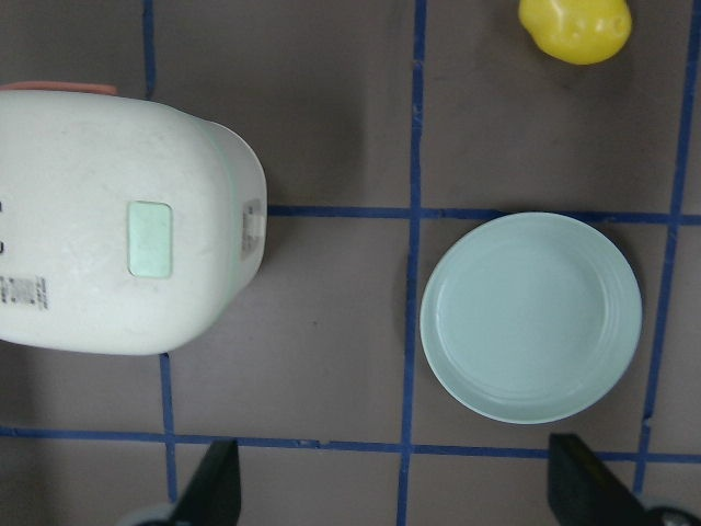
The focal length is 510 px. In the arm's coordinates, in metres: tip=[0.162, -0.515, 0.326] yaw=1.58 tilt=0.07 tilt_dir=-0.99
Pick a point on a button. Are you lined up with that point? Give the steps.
Button: pixel (149, 218)
Going straight down, the gripper lands at: (385, 282)
Error right in the image ~ -0.134 m
Error up in the image ~ 0.069 m
Image right, in the arm's axes = (cos(yaw), sin(yaw)) = (cos(1.58), sin(1.58)) = (-0.009, 1.000)
Image up, in the arm's axes = (-sin(yaw), cos(yaw)) = (-1.000, -0.009)
Move = error right * image right + error up * image up = -0.134 * (-0.009, 1.000) + 0.069 * (-1.000, -0.009) = (-0.068, -0.135) m
New position = tip + move = (0.162, -0.515) + (-0.068, -0.135) = (0.094, -0.650) m
Length of the move = sqrt((-0.068)**2 + (-0.135)**2) = 0.151 m
Lined up (within 0.02 m)? 0.151 >= 0.02, so no
